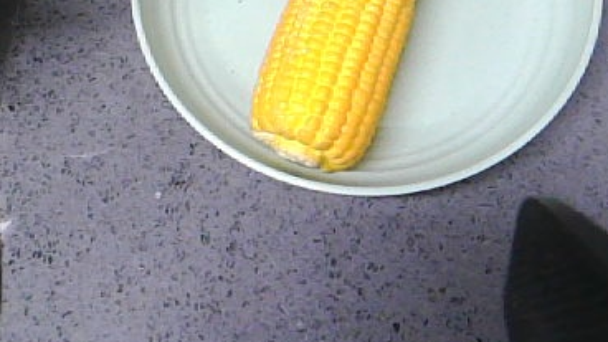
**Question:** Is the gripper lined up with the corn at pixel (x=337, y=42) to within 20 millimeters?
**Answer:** No

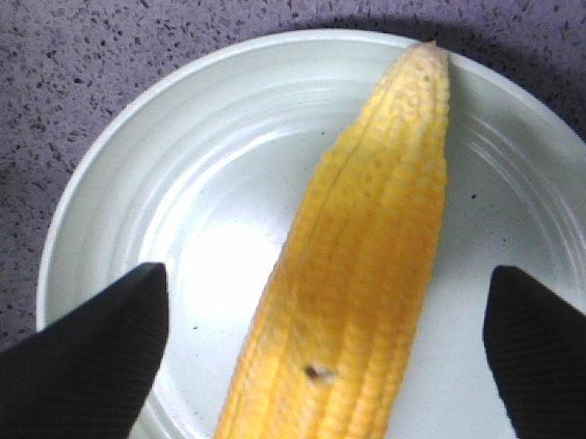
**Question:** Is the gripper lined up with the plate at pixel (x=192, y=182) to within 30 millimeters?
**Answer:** No

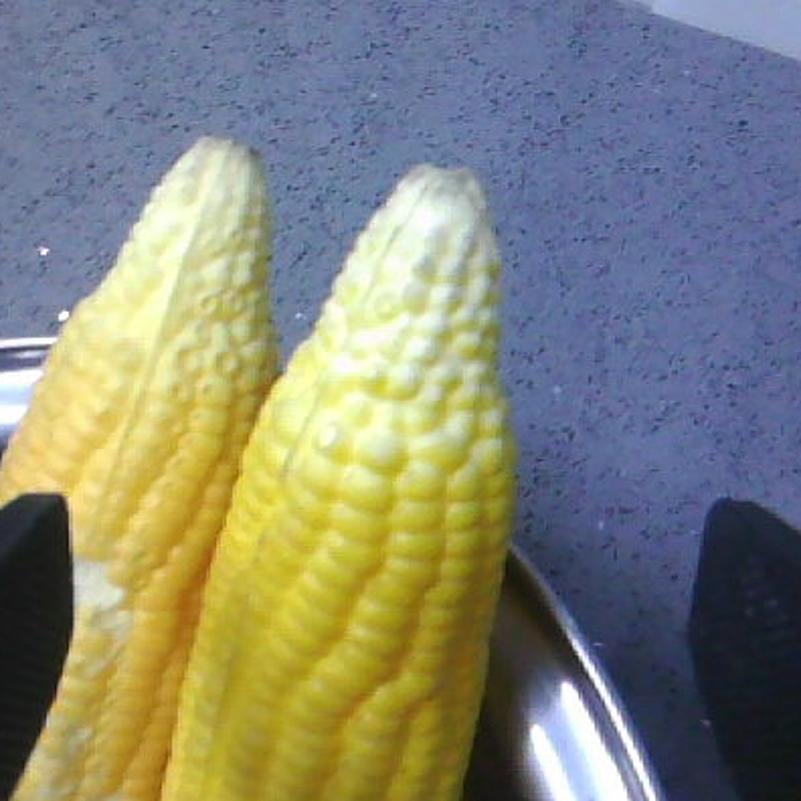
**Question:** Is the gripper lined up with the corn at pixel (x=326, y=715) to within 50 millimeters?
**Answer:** Yes

